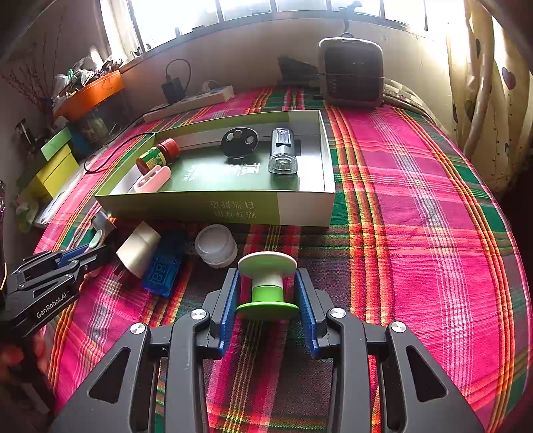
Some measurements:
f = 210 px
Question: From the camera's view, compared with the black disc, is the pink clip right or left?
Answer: left

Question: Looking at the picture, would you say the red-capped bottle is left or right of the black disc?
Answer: left

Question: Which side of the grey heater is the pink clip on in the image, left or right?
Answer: left

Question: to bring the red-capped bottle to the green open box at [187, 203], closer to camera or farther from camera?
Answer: closer

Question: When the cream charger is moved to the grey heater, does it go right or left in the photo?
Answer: right

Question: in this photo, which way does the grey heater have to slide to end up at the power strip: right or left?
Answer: left

